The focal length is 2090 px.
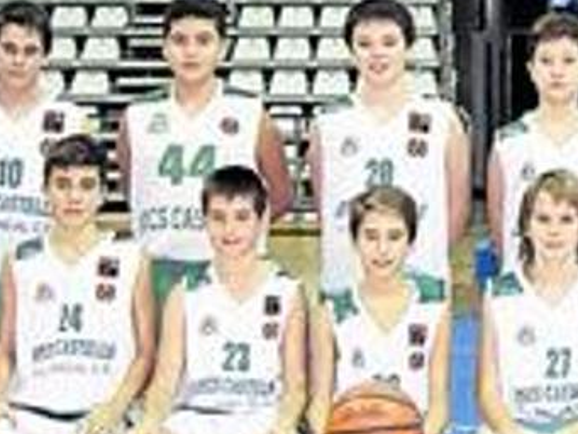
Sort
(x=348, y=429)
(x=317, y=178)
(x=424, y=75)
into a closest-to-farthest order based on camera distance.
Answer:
(x=348, y=429), (x=317, y=178), (x=424, y=75)

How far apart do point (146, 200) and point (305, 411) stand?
35.4 inches

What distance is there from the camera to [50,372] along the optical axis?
553 cm

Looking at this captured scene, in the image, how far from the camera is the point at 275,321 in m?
5.43

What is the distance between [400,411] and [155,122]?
4.27 ft

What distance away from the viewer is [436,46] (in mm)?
20080

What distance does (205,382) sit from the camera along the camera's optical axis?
5.44 m

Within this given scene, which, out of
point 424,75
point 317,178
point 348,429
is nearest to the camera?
point 348,429

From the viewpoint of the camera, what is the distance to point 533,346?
530 cm

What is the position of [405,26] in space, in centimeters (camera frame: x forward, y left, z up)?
(570, -32, 52)

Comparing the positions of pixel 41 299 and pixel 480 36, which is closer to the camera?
pixel 41 299

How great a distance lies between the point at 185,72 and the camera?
5799 mm

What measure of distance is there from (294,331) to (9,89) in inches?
47.7

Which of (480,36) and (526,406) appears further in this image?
(480,36)

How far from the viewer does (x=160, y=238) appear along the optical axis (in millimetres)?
5939

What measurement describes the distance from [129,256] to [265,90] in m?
14.2

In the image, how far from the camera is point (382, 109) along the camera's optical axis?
19.2 ft

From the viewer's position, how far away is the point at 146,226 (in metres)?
5.96

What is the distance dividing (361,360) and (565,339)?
52 centimetres

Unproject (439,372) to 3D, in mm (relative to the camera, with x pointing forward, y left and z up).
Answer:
(5326, -386, -396)

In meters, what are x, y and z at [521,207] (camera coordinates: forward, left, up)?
(5.54, -0.62, 0.02)

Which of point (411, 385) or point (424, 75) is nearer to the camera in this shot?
point (411, 385)

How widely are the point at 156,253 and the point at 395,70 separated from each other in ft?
2.83
